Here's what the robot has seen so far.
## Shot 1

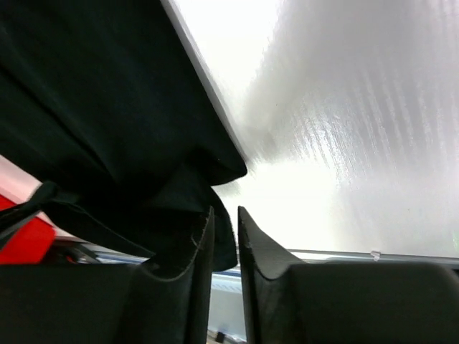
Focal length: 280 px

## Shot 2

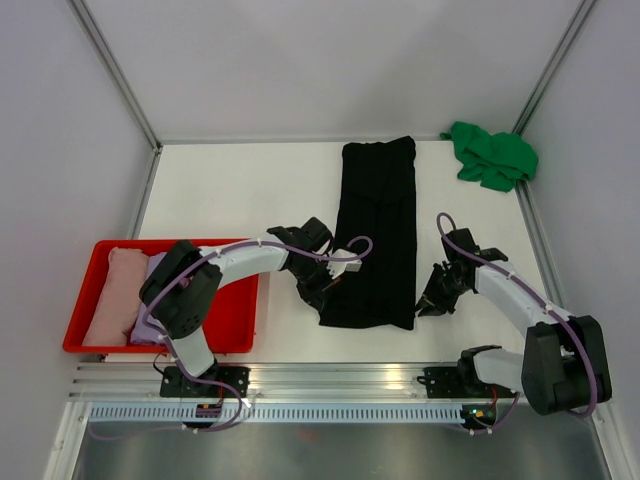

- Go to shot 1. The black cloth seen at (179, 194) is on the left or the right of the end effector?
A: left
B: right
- A: left
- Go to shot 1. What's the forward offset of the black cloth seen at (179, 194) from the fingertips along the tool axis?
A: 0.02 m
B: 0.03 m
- B: 0.03 m
